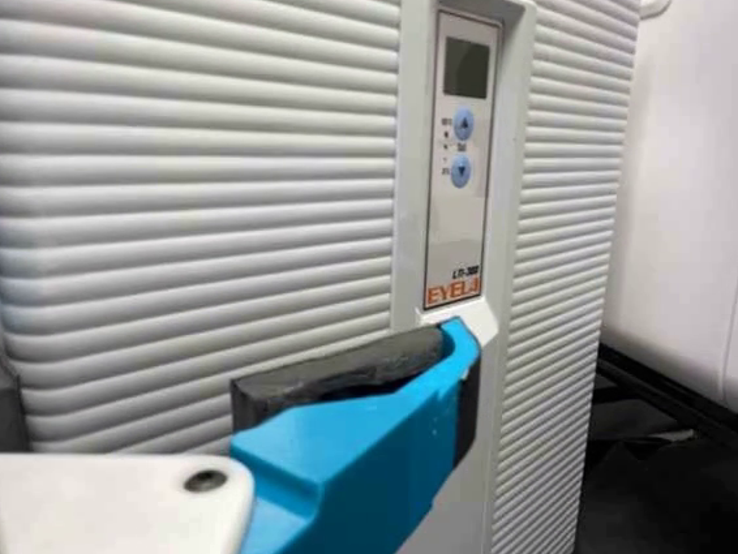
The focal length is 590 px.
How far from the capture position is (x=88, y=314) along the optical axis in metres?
0.150

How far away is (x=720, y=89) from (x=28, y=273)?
0.334 m

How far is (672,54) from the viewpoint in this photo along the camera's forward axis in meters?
0.338

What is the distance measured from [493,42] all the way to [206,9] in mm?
121

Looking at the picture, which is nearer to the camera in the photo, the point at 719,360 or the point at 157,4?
the point at 157,4

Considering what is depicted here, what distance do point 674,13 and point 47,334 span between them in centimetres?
35.7

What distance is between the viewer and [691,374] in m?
0.344

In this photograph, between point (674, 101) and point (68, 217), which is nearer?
point (68, 217)

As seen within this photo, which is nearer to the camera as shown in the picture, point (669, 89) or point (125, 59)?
point (125, 59)

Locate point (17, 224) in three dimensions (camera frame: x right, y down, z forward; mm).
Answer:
(-81, -12, 138)

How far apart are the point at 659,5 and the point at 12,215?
1.165ft

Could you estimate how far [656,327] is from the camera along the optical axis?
1.191 ft

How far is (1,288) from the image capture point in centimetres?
14.1

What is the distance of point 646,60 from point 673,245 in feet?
0.375

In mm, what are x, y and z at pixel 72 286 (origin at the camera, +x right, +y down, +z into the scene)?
(-73, 2, 146)

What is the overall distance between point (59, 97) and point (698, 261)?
1.071 ft

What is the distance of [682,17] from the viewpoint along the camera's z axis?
0.328 meters

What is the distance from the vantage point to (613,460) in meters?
0.533

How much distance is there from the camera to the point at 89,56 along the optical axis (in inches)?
5.46

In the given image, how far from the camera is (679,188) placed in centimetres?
33.9

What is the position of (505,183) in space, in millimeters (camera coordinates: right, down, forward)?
(59, -40, 251)
